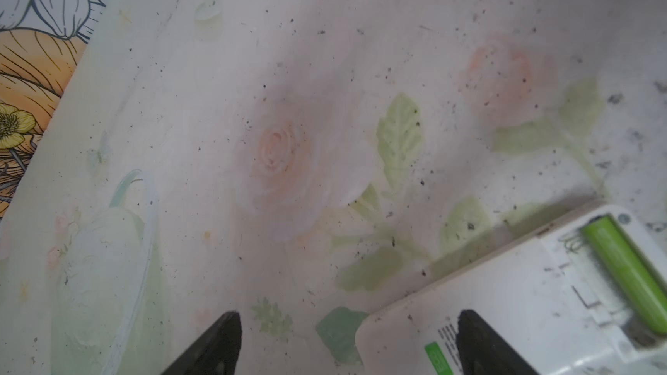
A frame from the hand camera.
Relative to the jaws, the side-to-side position of the white remote located at (530, 316) is 80 mm right.
Compared with the jaws, the green battery located at (631, 272) is off to the right.
In the pointing direction, the distance still to close between the jaws and the white remote located at (530, 316) is 14 mm.
